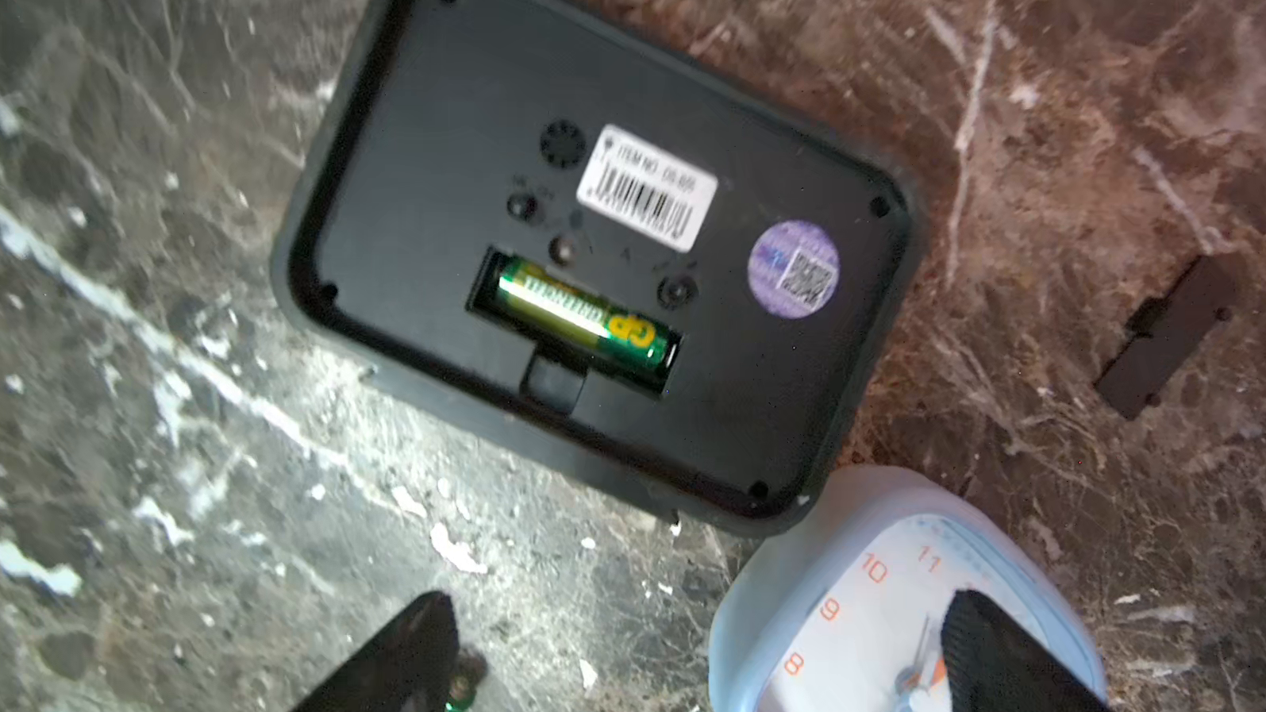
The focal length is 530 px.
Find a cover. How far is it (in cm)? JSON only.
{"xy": [1165, 338], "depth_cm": 17.7}
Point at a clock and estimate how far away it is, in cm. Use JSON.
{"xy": [847, 605], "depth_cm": 14.4}
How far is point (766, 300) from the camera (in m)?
0.139
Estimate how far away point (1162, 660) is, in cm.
18.3
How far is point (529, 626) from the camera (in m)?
0.177
